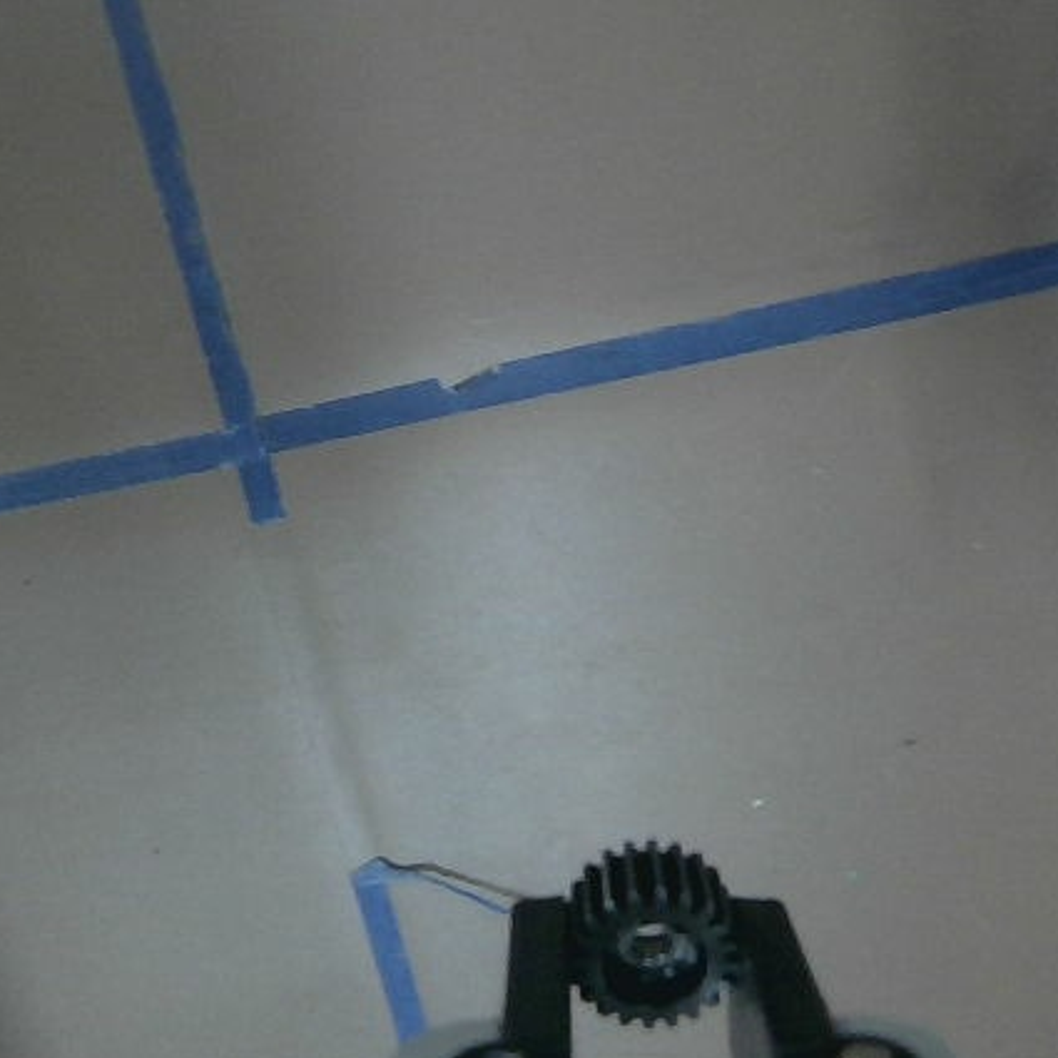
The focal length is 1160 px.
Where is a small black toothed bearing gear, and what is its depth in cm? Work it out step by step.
Position in the image: (648, 909)
Endpoints: (644, 850), (660, 1019)
Span in pixels = sqrt((660 - 644)^2 + (1019 - 850)^2) = 170 px
Actual span ≈ 2.0 cm
Distance = focal length * actual span / span in pixels = 1160 * 2.0 / 170 = 13.6 cm
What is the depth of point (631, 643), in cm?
30.1
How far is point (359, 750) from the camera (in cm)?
32.2
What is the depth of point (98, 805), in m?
0.340
